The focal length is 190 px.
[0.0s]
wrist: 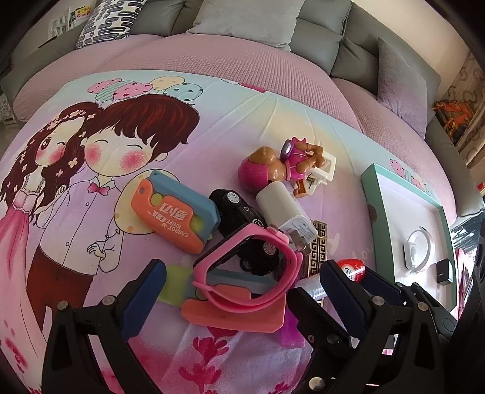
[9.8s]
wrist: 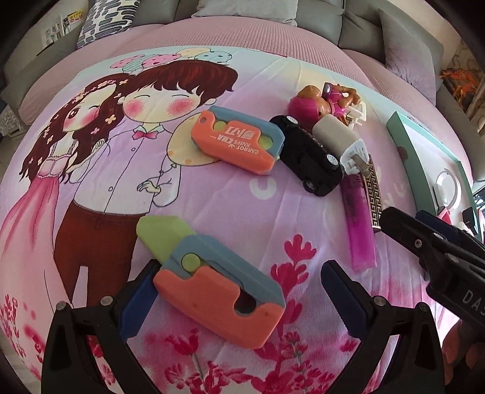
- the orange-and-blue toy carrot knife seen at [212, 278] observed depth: 8.9 cm.
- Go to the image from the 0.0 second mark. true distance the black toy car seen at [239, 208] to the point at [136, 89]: 25.6 cm.
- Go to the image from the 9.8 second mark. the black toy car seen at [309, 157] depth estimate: 12.6 cm.
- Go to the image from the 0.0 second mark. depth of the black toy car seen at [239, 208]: 13.1 cm.
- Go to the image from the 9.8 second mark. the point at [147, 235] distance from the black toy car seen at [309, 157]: 12.1 cm.
